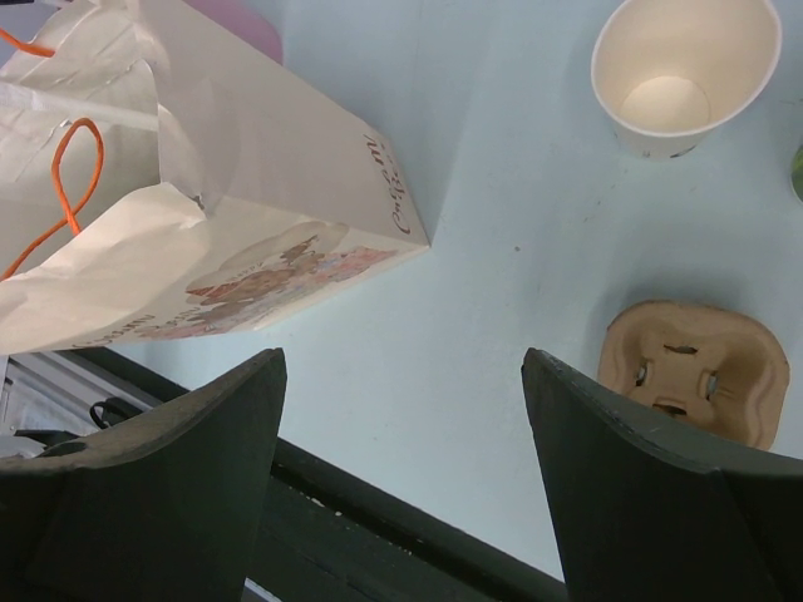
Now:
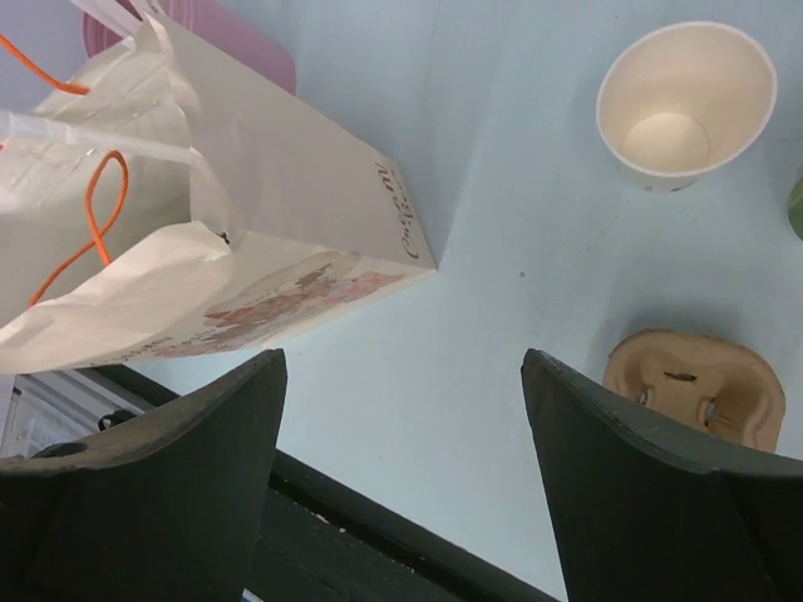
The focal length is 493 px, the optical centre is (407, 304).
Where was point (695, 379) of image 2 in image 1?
[696, 351]
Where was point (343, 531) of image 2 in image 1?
[339, 514]
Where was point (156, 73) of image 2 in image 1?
[125, 33]
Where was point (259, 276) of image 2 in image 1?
[240, 247]
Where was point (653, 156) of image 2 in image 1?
[651, 122]
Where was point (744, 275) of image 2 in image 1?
[746, 243]
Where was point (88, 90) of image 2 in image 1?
[54, 52]
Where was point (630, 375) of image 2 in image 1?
[629, 348]
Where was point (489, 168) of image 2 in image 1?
[482, 140]
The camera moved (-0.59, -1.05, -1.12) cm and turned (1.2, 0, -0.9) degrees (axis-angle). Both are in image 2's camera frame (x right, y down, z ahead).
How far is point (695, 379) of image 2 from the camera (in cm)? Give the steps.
Match in image 1: (696, 351)
Lens distortion: small
Corrected for the turn = (696, 351) rotated by (-1.2, 0, 0.9) degrees = (696, 366)
Parallax in y = 366 − 379 = -13 px
Pixels from centre = 366 − 304 = 62 px
Depth = (focal length × move down − pixels from centre × move ahead) ÷ parallax = (493 × (-1.05) − 62 × (-1.12)) ÷ (-13) = (-517.65 − (-69.44)) ÷ (-13) = -448.21 ÷ (-13) = 34.5 cm
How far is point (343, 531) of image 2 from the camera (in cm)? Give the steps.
Match in image 1: (339, 514)
Lens distortion: small
Corrected for the turn = (339, 514) rotated by (-1.2, 0, 0.9) degrees = (335, 525)
Parallax in x = 335 − 343 = -8 px, too small to triangulate
Estimated depth ≈ 48.2 cm
